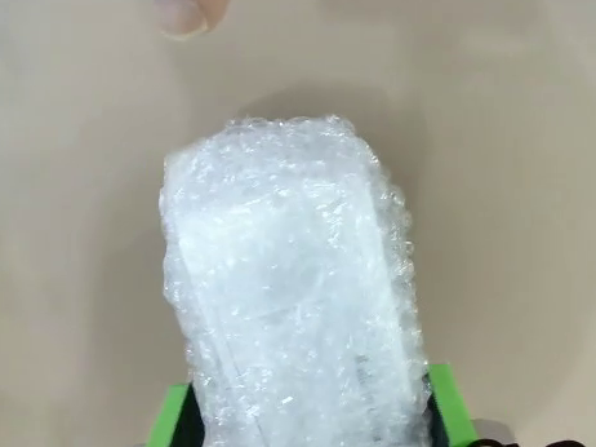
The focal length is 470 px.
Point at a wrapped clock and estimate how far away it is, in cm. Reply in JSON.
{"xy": [292, 317], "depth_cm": 10.9}
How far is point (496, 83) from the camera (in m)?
0.156
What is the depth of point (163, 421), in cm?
11.9
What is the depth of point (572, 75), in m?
0.150
